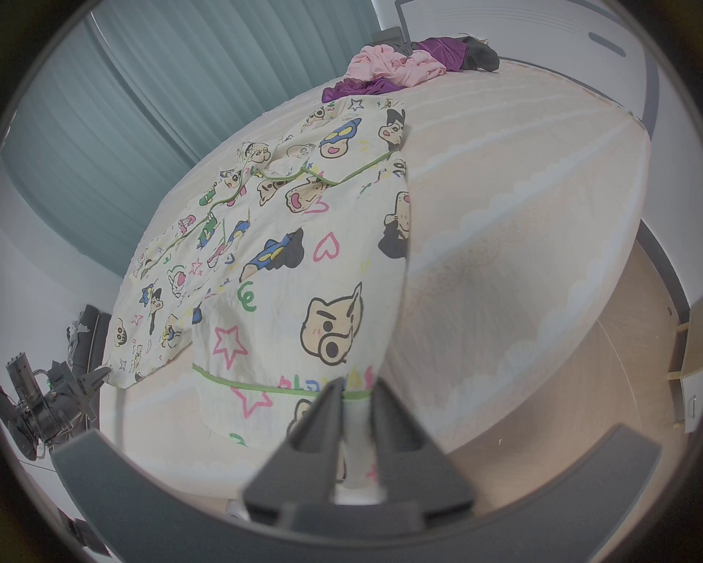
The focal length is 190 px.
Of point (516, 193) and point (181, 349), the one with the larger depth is point (181, 349).
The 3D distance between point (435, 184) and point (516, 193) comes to 6.3 centimetres.
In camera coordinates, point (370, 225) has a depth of 11.9 centimetres.
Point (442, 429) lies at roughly 6.3 centimetres from the camera.
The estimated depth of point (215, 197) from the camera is 25.0 centimetres.
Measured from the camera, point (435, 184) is 13.1 centimetres away.
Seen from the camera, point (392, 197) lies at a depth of 12.8 centimetres.
